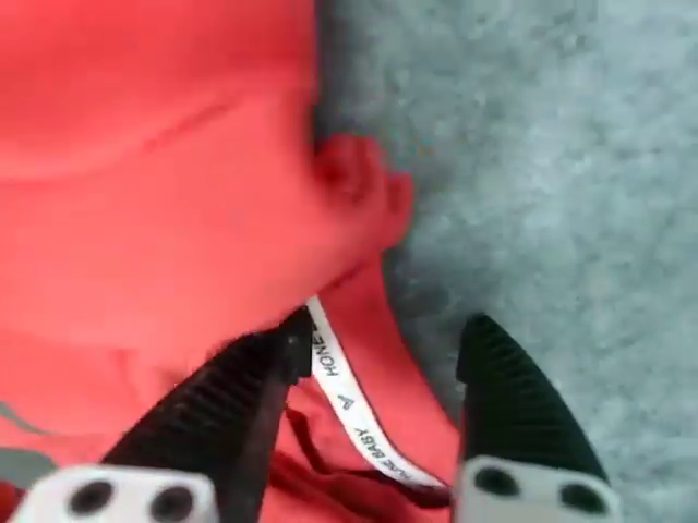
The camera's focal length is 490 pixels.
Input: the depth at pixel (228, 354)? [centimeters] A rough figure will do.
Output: It's roughly 11 cm from the lens.
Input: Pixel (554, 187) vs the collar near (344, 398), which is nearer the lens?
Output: Pixel (554, 187), I think.
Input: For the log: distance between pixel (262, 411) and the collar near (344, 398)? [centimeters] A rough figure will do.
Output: The distance is about 4 cm.
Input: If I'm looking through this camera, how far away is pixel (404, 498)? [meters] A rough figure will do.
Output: Its depth is about 0.15 m.
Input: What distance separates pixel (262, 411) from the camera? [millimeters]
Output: I'd estimate 97 mm.
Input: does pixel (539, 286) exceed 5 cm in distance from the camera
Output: Yep
